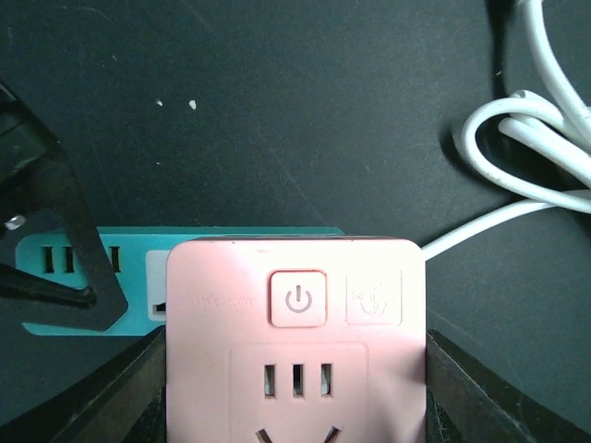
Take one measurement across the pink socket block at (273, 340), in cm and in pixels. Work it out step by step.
True size ≈ 5.9 cm
Edges: (167, 340), (424, 340)
Size in pixels = 424 - 167 = 257 px
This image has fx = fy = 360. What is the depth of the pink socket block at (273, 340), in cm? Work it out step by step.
Distance from the camera = focal length × true size / size in pixels = 360 × 5.9 / 257 = 8.3 cm
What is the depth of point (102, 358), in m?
0.202
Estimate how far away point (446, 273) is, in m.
0.199
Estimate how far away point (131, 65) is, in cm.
18.8
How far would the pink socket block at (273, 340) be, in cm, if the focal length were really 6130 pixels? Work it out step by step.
Distance from the camera = focal length × true size / size in pixels = 6130 × 5.9 / 257 = 140.7 cm
